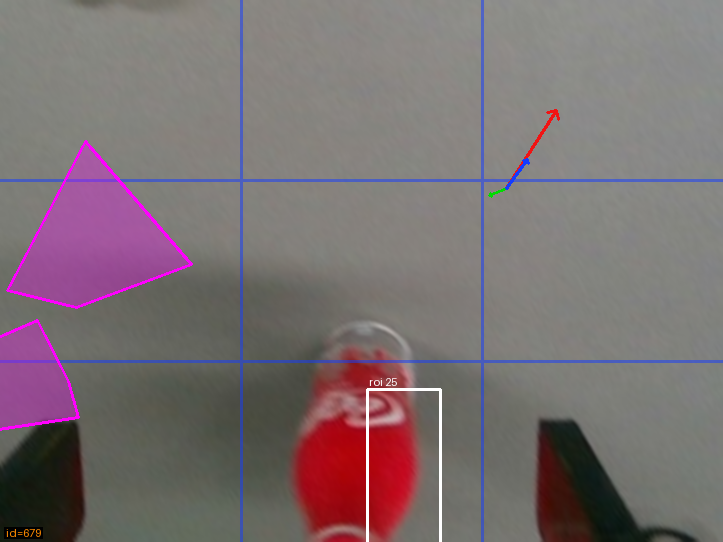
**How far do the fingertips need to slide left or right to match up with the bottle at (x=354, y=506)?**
Right 1.1 centimetres

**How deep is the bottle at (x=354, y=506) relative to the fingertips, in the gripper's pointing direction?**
Approx. 10.9 centimetres

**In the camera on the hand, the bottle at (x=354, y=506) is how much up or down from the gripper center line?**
Down 8.1 centimetres

